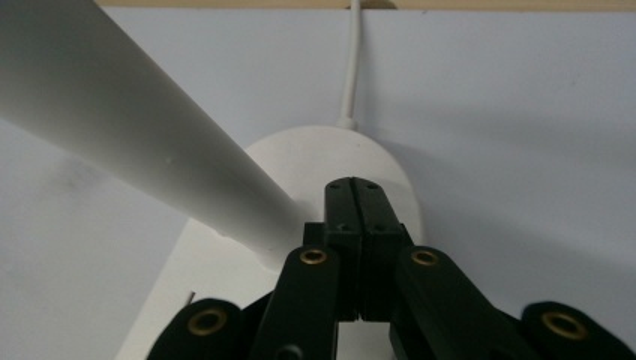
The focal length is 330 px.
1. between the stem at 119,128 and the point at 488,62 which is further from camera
The point at 488,62.
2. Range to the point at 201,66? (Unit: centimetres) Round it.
24 centimetres.
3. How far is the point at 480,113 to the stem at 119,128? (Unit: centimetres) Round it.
15 centimetres.
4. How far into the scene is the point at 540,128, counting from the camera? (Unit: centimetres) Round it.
14 centimetres.
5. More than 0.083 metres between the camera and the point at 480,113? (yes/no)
Yes.
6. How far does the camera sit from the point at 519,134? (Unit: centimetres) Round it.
14 centimetres.
